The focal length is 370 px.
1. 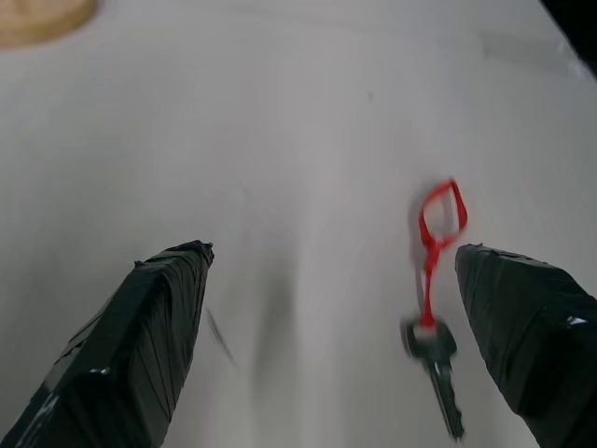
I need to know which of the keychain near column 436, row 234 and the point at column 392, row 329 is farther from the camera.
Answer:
keychain near column 436, row 234
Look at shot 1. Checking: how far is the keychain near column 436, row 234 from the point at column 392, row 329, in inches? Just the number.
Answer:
2.6
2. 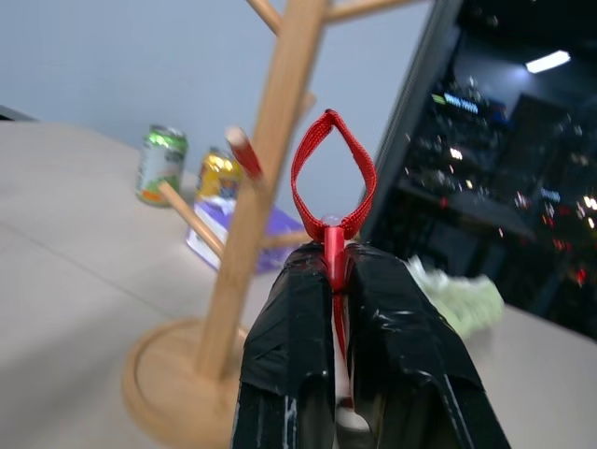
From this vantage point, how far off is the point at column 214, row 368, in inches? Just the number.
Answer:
10.0
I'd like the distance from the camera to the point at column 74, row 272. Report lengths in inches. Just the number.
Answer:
13.6
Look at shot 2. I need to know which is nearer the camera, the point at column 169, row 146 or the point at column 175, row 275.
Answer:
point at column 175, row 275
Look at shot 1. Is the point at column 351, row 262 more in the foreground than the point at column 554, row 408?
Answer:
No
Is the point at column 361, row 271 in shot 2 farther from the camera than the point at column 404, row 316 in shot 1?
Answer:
No
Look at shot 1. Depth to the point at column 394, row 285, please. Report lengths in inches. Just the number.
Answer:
7.2
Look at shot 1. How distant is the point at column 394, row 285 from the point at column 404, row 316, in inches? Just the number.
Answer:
0.6
